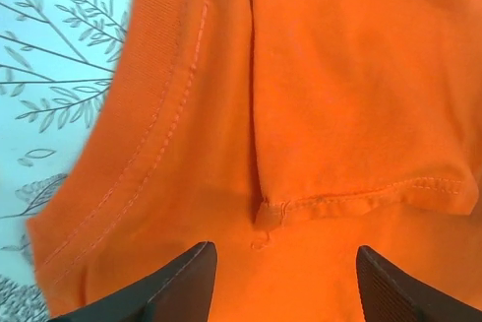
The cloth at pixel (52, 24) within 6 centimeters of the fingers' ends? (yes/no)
No.
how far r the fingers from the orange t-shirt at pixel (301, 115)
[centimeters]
Approximately 6.2 centimeters.
